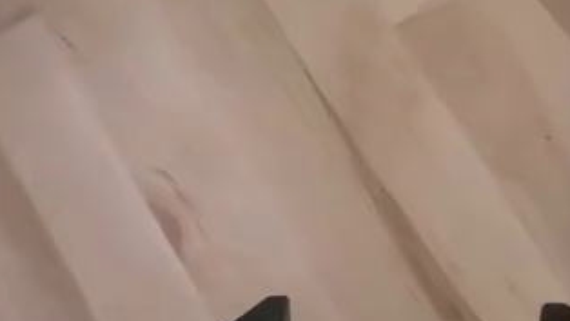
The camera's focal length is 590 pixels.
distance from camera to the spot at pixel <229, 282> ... 25.7 cm
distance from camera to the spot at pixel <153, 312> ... 25.5 cm
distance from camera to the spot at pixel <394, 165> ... 26.8 cm
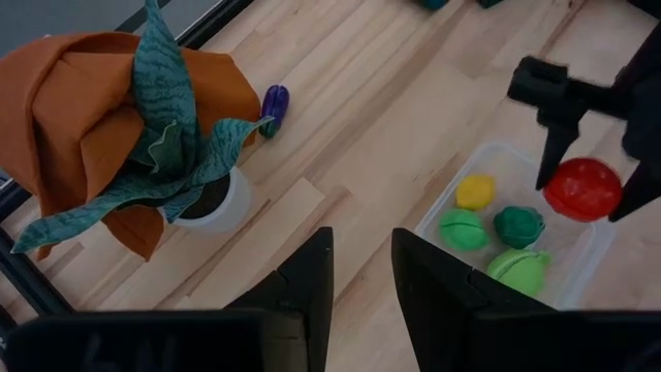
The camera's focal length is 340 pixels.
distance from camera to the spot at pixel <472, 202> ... 39.4 cm
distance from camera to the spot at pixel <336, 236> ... 42.5 cm
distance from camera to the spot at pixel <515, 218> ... 39.1 cm
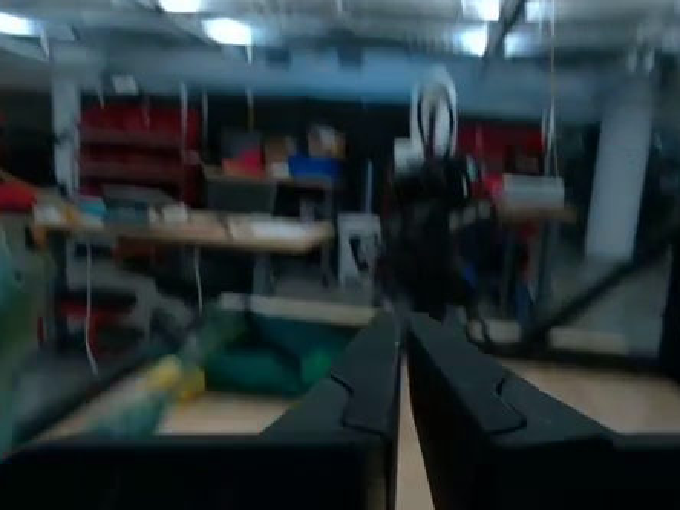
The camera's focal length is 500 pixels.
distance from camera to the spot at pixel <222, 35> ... 521.8 cm
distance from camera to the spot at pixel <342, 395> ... 6.8 cm
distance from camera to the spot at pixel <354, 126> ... 525.2 cm
